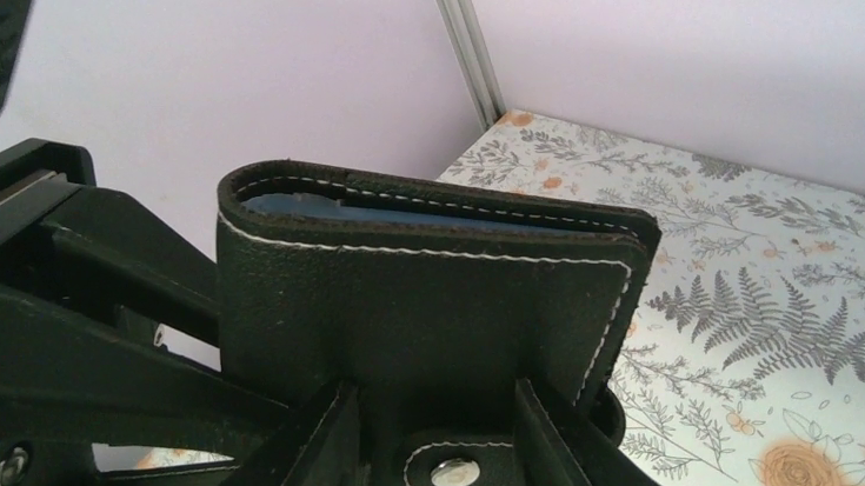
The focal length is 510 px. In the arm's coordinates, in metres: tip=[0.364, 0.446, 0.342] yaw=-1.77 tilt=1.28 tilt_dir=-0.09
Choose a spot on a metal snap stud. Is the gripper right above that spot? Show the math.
Metal snap stud: at (456, 473)
Going straight down, the gripper lands at: (441, 407)
Offset right in the picture ≈ -0.002 m
Offset up in the picture ≈ -0.007 m
Picture right, in the arm's axes = (cos(yaw), sin(yaw)) = (cos(-1.77), sin(-1.77)) = (-0.198, -0.980)
Picture up, in the arm's axes = (-sin(yaw), cos(yaw)) = (0.980, -0.198)
Move = offset right · picture right + offset up · picture up = -0.002 · (-0.198, -0.980) + (-0.007) · (0.980, -0.198) = (-0.006, 0.003) m
Target = tip + move = (0.364, 0.446) + (-0.006, 0.003) = (0.358, 0.449) m
Length of the move = √((-0.006)² + 0.003²) = 0.007 m
Lined up (within 0.02 m)? 0.007 < 0.02, so yes
